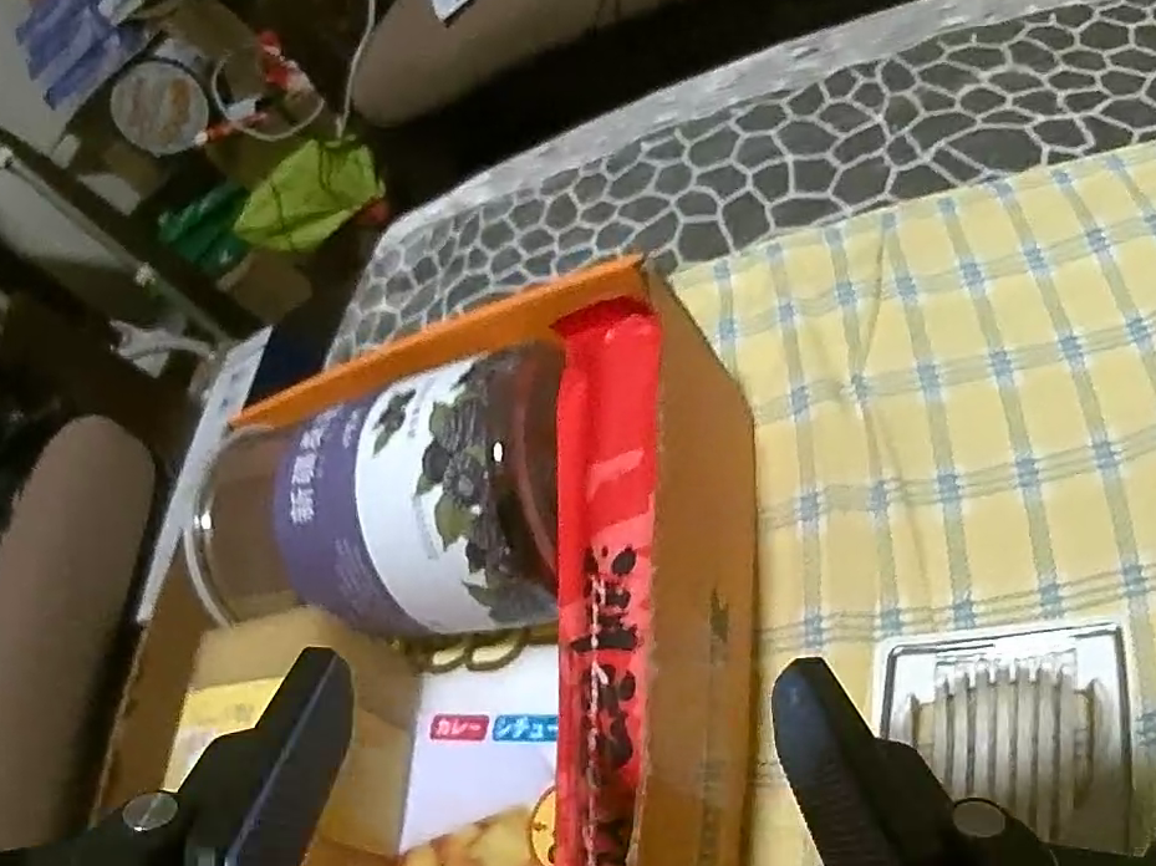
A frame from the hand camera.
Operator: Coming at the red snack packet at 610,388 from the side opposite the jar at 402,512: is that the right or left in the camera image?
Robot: Right
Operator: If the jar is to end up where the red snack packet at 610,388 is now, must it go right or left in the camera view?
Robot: Right
